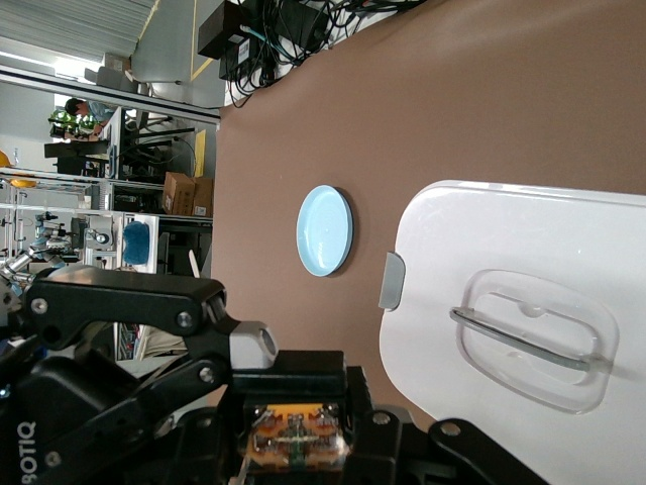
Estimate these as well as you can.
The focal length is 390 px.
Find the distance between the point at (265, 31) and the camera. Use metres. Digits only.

1.019

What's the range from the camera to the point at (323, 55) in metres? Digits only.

0.842

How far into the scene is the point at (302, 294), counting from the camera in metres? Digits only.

0.872

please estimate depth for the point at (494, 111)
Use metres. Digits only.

0.510

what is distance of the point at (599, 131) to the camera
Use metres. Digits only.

0.410

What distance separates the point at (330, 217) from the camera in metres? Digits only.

0.773

